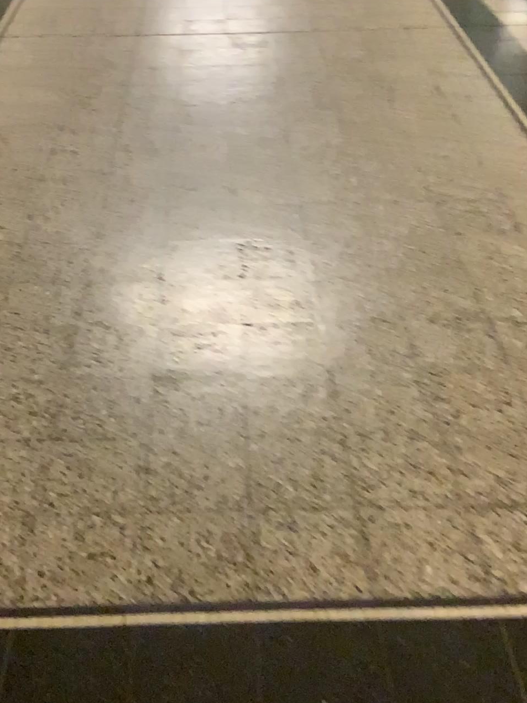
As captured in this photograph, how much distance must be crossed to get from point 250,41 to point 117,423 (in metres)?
2.46

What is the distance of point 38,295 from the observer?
223 cm

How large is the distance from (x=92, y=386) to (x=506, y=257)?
117cm

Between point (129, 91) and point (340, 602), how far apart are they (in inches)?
93.9

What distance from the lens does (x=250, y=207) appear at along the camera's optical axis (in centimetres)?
261

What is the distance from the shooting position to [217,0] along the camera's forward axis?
4.26 metres

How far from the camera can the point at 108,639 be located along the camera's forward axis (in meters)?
1.45

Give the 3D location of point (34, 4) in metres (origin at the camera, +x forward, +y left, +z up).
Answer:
(4.21, 1.13, 1.71)

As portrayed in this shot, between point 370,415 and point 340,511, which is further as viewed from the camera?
point 370,415

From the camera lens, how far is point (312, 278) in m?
2.30

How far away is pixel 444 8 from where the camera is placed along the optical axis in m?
4.19

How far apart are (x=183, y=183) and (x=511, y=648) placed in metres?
1.74

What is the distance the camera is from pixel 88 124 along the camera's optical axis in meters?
3.07

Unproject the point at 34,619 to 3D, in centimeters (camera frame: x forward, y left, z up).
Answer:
(148, 38, -45)

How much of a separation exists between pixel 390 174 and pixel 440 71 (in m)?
0.98

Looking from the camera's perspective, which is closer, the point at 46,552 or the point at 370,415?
the point at 46,552

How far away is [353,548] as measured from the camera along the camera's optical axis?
1610mm

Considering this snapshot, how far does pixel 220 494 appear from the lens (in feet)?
5.60

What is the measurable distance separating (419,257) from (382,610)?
1.13 m

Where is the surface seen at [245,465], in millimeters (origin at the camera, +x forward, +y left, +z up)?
(1767, 36, -226)
